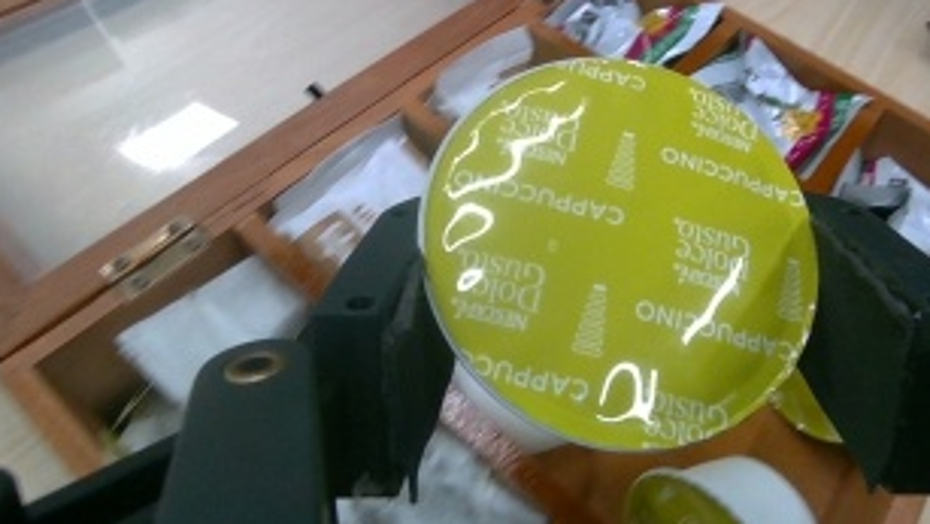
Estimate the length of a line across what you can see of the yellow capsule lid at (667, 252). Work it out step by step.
True size ~ 5.3 cm
Endpoints: (425, 252), (813, 252)
Apparent size = 813 - 425 = 388 px
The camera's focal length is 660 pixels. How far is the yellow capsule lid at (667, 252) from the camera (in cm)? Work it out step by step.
Depth = focal length * true size / apparent size = 660 * 5.3 / 388 = 9.0 cm
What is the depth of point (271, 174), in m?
0.200
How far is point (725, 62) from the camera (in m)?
0.262
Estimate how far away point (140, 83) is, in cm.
27.1
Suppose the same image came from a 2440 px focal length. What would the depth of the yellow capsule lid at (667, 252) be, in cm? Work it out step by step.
Depth = focal length * true size / apparent size = 2440 * 5.3 / 388 = 33.3 cm
